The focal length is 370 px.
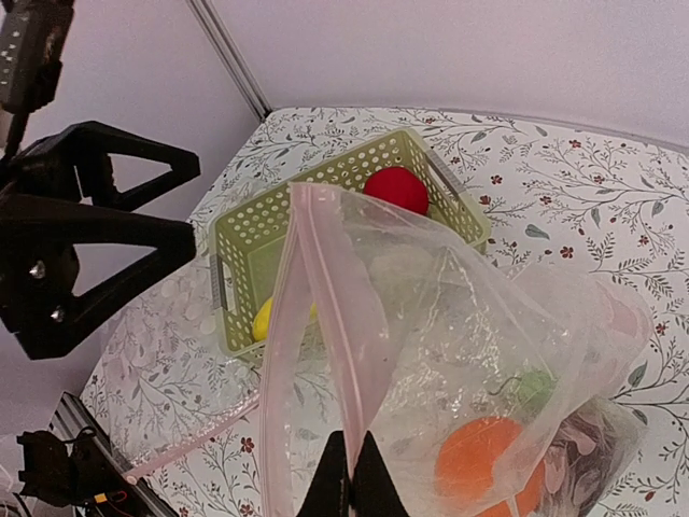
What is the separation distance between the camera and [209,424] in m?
0.40

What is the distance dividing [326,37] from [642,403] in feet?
2.27

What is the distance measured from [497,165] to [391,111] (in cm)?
23.5

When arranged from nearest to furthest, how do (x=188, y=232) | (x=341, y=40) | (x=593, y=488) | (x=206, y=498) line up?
(x=188, y=232), (x=593, y=488), (x=206, y=498), (x=341, y=40)

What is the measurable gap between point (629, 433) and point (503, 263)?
0.23 m

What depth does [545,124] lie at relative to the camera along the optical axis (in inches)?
19.08

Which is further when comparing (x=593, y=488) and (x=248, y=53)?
(x=248, y=53)

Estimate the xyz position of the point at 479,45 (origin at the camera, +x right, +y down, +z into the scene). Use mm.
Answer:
(200, -315, 463)

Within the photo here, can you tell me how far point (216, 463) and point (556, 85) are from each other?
692 mm

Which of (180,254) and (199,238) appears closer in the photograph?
(180,254)

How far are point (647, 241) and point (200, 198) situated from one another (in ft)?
2.54

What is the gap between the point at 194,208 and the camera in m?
0.71

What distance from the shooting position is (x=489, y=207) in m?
0.44

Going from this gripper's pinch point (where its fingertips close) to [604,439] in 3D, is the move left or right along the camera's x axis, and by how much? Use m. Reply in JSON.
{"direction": "right", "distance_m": 0.230}

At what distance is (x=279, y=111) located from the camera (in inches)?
29.29

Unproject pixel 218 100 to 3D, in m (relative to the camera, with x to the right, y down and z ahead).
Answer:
(-0.272, -0.331, 0.700)

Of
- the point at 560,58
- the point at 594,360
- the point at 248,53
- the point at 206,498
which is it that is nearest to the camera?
the point at 594,360

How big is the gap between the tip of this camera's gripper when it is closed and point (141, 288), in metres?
0.10

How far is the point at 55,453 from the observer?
30.5cm

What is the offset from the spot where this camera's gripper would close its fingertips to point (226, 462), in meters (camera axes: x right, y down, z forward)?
(-0.139, 0.186, 0.270)

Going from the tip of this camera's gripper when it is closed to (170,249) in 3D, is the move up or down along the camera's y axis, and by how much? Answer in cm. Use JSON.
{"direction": "up", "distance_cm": 5.5}

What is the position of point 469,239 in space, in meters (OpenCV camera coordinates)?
(0.133, -0.018, 0.379)

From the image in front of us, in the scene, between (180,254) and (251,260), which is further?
(251,260)

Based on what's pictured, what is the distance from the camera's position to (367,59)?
0.58 meters

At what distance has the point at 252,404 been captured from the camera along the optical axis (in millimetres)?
393

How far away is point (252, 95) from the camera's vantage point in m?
0.76

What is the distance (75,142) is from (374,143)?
35.7cm
